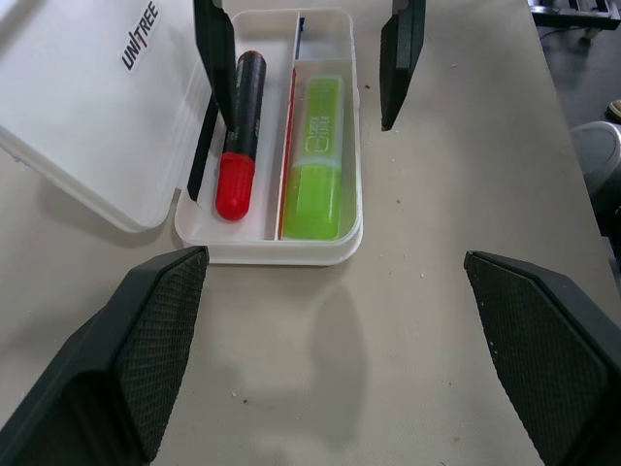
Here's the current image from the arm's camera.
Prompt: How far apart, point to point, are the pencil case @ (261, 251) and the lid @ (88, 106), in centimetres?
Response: About 9.1 cm.

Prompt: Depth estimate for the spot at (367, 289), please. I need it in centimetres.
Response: Maybe 17.2 cm.

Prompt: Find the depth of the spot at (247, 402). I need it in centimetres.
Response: 14.9 cm.

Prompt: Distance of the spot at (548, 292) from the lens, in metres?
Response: Maybe 0.072 m.

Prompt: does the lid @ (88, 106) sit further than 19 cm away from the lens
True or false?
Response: False

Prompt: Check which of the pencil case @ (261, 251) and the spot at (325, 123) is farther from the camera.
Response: The spot at (325, 123) is deeper.

